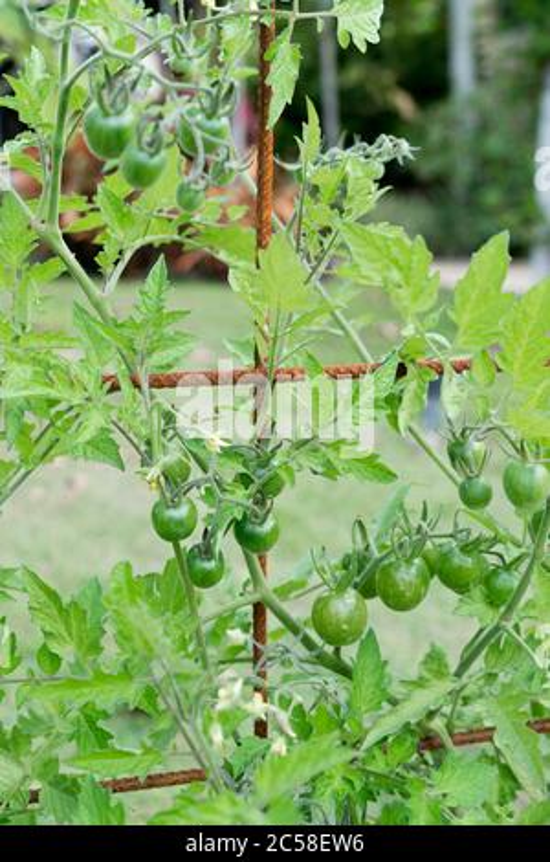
Prompt: So how far away from us is the cluster of green tomatoes at pixel 156,138 in this picture?
(A) 39.5 cm
(B) 75.6 cm
Response: B

Prompt: What depth does the camera see the green cherry tomato at pixel 340,617 at?
(A) 183.6 cm
(B) 370.9 cm
(C) 749.6 cm
(D) 90.8 cm
Response: D

Prompt: Say the depth of the rusted metal pole at pixel 279,376.
(A) 222.9 cm
(B) 343.1 cm
(C) 144.8 cm
(D) 94.1 cm
Response: D

Prompt: Determine the distance from pixel 162,424 to the green leaf at pixel 483,296.
(A) 36.3 cm
(B) 15.9 cm
(C) 24.0 cm
Response: B

Prompt: What distance separates the green leaf at pixel 483,296 from the camera?
(A) 85.9 cm
(B) 172.5 cm
(C) 121.7 cm
(D) 244.3 cm
Response: A

Prompt: Can you estimate how far the green cherry tomato at pixel 340,617 is from the rusted metal pole at pixel 279,376?
(A) 67.9 cm
(B) 12.3 cm
(C) 38.4 cm
(D) 21.7 cm
Response: B

Prompt: The cluster of green tomatoes at pixel 156,138 from pixel 275,402, distance?
(A) 19.4 cm
(B) 33.2 cm
Response: A

